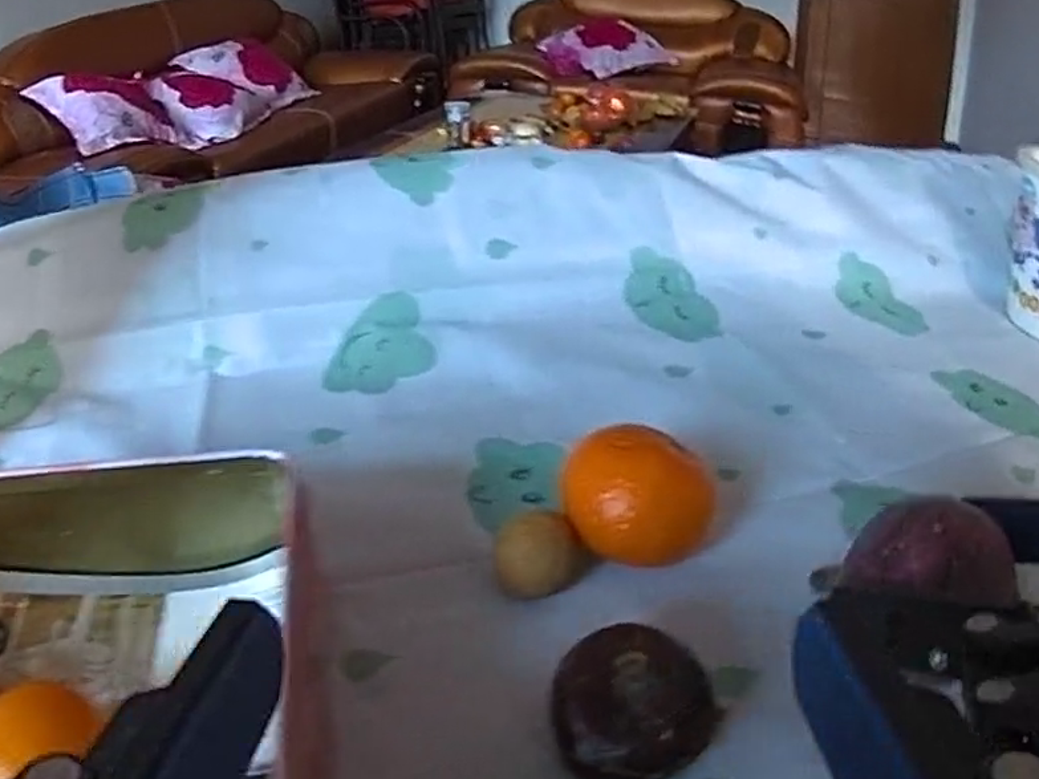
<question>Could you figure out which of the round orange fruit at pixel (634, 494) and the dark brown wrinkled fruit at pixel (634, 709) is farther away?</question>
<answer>the round orange fruit</answer>
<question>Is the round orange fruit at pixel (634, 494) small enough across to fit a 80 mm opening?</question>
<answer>yes</answer>
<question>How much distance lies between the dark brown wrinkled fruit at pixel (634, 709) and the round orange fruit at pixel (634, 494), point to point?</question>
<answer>6.9 cm</answer>
